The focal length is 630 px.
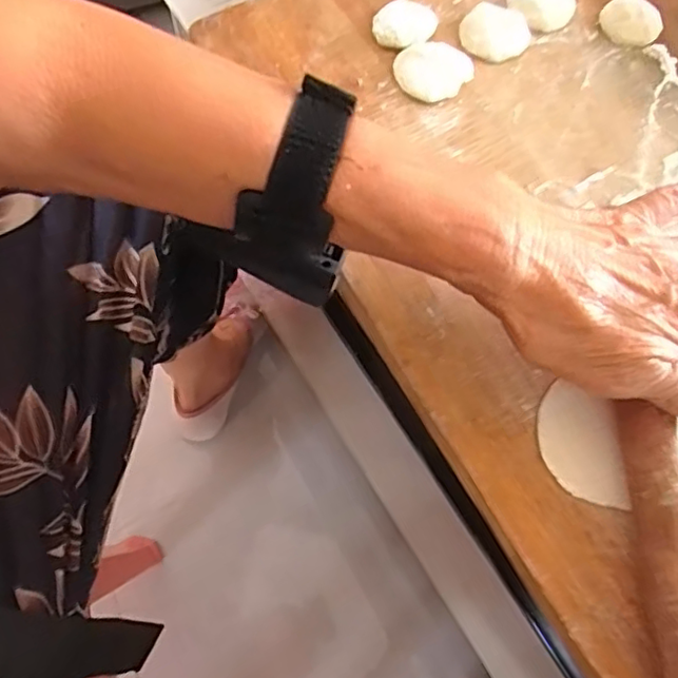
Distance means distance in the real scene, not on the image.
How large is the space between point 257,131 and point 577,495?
20.1cm

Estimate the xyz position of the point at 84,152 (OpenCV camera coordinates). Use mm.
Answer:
(-87, -64, 218)

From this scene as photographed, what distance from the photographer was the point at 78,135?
21.2cm

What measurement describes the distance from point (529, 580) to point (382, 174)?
0.588ft

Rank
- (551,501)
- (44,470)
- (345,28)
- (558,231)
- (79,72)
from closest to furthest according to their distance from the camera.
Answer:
(79,72)
(558,231)
(551,501)
(44,470)
(345,28)

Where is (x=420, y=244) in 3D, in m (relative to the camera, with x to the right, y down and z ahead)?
(0.030, -0.034, 0.229)

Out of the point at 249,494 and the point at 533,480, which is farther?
the point at 249,494

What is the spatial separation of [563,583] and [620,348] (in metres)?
0.10

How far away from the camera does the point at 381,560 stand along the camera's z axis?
705 mm

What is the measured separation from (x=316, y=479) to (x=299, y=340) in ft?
0.54

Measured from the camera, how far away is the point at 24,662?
311mm

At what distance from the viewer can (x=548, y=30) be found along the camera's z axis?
0.38m

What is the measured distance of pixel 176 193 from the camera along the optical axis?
230 millimetres

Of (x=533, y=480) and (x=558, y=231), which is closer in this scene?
(x=558, y=231)

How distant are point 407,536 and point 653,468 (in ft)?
1.58

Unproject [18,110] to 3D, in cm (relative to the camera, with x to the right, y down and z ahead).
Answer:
(-10.1, -7.2, 20.0)

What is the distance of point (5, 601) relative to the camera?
30.9cm

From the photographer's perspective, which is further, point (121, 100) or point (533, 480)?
point (533, 480)

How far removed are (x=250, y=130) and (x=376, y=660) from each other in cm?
61.6

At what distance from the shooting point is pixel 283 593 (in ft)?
2.31

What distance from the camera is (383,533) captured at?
0.71m

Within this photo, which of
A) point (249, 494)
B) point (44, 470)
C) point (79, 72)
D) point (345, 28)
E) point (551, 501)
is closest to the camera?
point (79, 72)

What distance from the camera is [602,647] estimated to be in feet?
0.83
